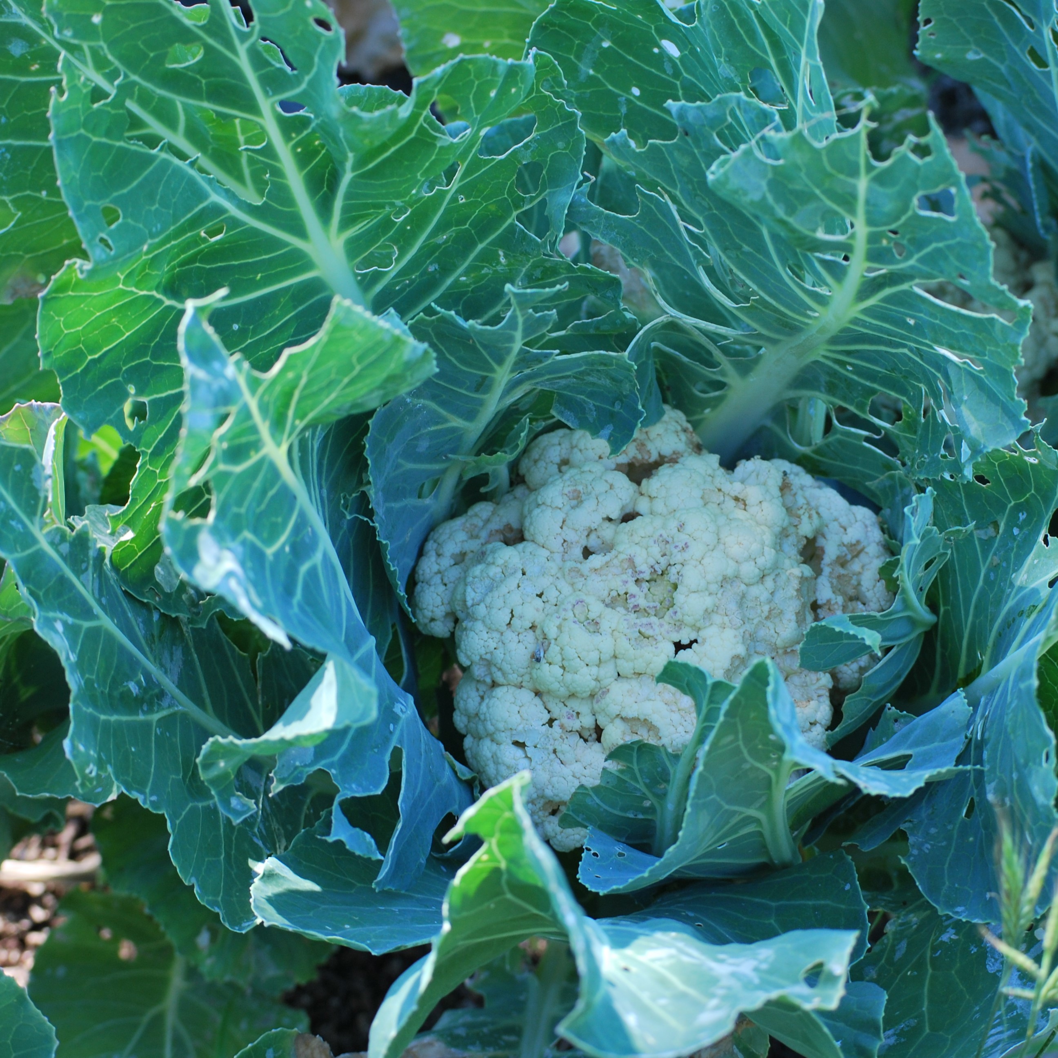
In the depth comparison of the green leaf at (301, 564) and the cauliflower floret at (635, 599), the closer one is the green leaf.
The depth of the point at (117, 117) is 0.54 m.
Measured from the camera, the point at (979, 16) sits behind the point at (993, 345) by 0.17 m.
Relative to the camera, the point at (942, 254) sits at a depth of 0.52 m.
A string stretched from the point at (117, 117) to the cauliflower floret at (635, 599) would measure 0.26 m.
